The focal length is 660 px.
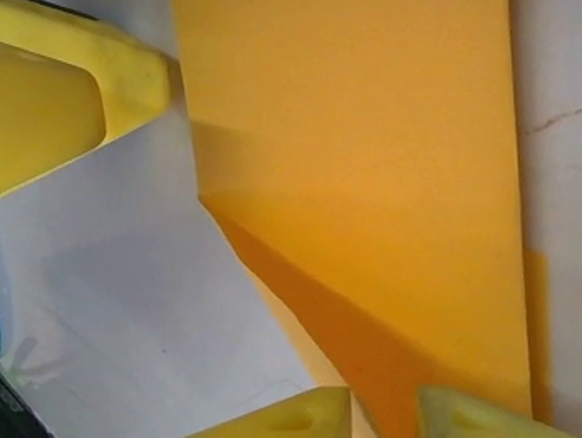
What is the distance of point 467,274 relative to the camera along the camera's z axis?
0.116 meters

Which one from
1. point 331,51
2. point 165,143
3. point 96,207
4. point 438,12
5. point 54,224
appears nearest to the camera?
point 438,12

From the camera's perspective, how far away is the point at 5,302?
41.3 centimetres

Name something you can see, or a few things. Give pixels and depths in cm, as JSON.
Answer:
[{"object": "paper", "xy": [344, 66], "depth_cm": 12.7}]

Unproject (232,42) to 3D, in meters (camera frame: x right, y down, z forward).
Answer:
(-0.013, -0.041, 0.153)

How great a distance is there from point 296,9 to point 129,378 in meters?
0.193

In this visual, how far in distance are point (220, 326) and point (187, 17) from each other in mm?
90

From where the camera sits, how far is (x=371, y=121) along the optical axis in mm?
125

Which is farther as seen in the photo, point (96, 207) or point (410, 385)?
point (96, 207)

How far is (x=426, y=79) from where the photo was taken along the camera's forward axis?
0.365ft

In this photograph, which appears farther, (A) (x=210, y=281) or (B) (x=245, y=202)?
(A) (x=210, y=281)

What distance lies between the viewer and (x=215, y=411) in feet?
0.729

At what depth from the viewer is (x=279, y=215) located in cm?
15.7

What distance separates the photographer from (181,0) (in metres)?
0.165

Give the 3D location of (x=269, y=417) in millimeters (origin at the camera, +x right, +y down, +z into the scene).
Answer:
(-2, 24, 83)

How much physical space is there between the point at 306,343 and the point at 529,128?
8.6cm

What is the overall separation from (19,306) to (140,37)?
246mm

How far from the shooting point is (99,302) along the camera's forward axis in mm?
282
